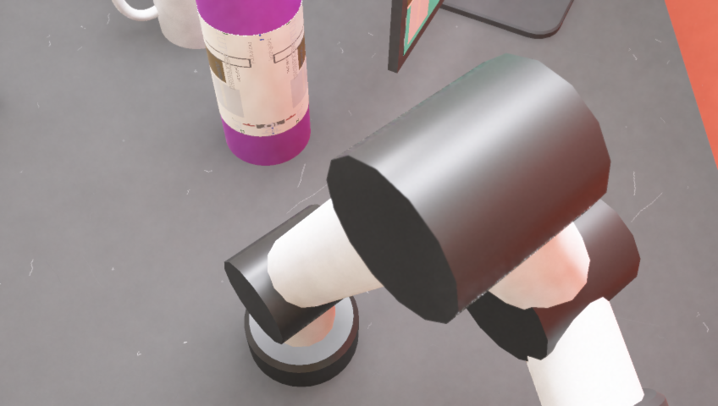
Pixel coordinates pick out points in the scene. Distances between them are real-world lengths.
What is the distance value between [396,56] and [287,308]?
21.2cm

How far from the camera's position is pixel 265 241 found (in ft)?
1.487

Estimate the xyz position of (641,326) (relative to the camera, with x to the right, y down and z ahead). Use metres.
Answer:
(0.213, 0.093, 0.558)

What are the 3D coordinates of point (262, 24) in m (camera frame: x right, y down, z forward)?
(-0.066, -0.123, 0.510)

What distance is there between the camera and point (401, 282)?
9.43 inches

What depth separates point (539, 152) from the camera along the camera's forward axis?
217mm

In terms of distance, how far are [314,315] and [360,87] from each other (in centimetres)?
29.8

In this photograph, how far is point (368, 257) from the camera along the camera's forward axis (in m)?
0.251

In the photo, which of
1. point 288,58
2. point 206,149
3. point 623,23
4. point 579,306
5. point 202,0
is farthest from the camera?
point 623,23

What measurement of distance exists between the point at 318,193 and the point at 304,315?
0.633 ft

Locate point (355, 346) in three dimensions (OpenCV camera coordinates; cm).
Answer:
(-0.3, 10.3, 53.0)

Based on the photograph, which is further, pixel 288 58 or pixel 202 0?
pixel 288 58

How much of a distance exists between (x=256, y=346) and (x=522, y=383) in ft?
0.631

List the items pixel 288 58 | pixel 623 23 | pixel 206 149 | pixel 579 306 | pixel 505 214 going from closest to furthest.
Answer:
1. pixel 505 214
2. pixel 579 306
3. pixel 288 58
4. pixel 206 149
5. pixel 623 23

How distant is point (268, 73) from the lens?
549mm

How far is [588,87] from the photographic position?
0.695 m

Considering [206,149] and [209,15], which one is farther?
[206,149]

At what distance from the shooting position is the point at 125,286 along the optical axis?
0.572 m

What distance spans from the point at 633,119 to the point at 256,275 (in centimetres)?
40.9

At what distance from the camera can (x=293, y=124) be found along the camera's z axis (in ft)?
2.003

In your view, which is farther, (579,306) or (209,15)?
(209,15)

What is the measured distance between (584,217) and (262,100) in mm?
296

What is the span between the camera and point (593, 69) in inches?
27.88
